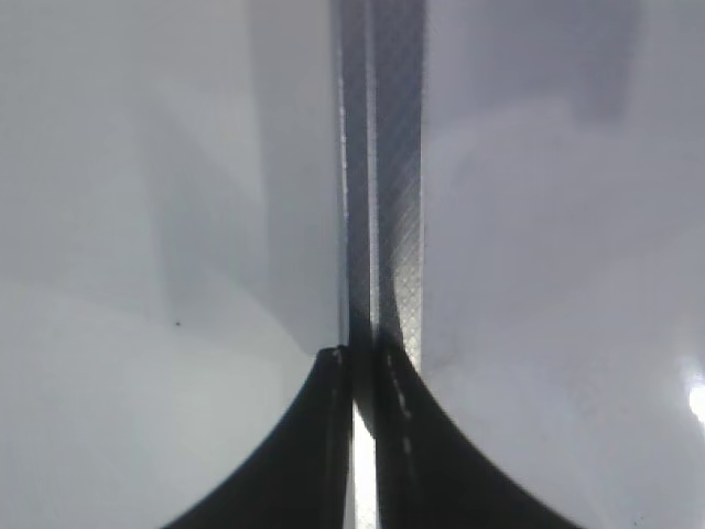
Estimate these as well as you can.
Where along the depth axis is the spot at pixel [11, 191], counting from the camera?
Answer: Somewhere near 119 millimetres.
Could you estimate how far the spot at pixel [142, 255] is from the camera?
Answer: I'd estimate 125 millimetres.
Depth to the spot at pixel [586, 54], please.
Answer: Approximately 118 millimetres.
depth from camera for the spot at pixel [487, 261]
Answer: That's 132 millimetres.
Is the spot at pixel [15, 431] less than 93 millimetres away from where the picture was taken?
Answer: No.
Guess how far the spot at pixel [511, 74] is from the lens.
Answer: The camera is 118 millimetres from the spot at pixel [511, 74].
